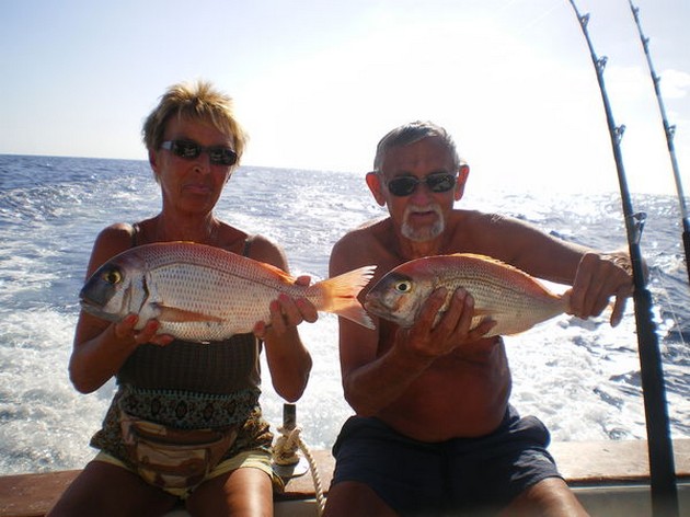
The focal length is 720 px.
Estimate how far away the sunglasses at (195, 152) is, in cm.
140.2
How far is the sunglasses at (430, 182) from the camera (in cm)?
145.7
